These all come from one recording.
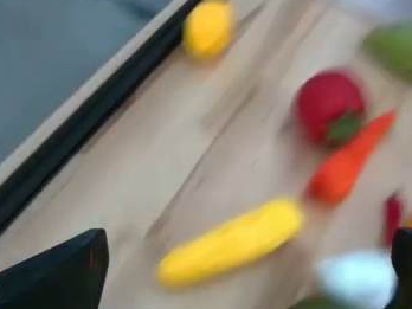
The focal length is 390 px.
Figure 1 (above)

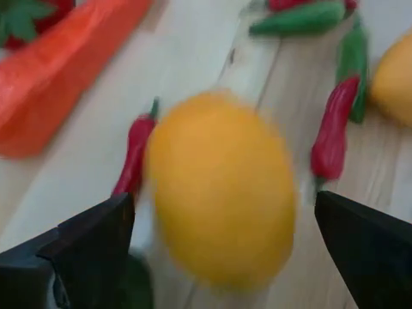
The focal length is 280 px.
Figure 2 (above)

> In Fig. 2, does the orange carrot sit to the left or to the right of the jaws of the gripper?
left
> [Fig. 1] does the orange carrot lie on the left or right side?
right
